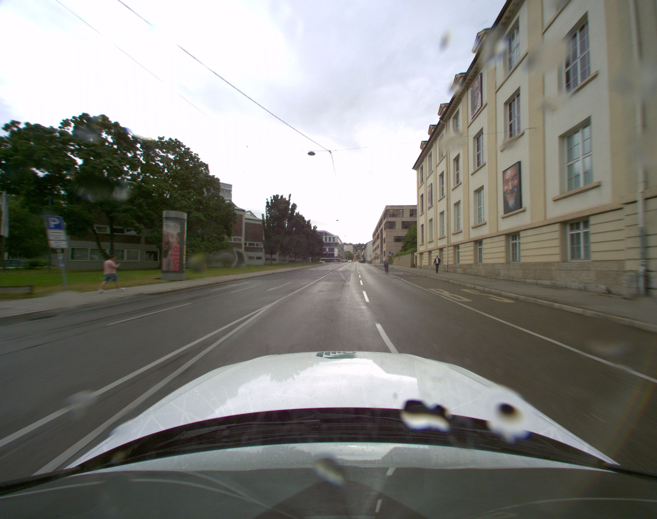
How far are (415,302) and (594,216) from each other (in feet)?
29.6

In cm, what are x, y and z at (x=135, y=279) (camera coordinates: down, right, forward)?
(134, -1231, 1533)

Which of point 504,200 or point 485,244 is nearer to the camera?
point 504,200

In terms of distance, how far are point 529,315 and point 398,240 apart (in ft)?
230

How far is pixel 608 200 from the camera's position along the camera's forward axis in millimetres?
10071

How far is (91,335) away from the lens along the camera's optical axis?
17.0 feet

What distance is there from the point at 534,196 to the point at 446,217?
46.2 ft

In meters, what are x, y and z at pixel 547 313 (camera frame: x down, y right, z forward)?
(1.60, 6.29, 7.23)

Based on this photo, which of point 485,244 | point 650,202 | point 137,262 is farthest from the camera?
point 137,262

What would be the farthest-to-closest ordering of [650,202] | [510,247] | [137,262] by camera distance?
[137,262] → [510,247] → [650,202]

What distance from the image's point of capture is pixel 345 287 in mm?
13389

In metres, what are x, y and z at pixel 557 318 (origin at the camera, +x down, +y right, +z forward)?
(1.58, 5.98, 6.55)

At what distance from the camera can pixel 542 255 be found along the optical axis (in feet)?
44.2

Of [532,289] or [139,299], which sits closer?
[139,299]

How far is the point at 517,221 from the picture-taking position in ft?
51.6

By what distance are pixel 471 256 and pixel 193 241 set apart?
96.3ft

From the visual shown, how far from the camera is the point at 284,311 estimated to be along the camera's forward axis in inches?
287

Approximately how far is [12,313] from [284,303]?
25.1 ft

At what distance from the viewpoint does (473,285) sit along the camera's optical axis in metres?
13.7

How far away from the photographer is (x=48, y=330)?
228 inches

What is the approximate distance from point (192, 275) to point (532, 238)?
2378 cm

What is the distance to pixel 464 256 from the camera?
23.1m

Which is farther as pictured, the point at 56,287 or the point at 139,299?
the point at 56,287
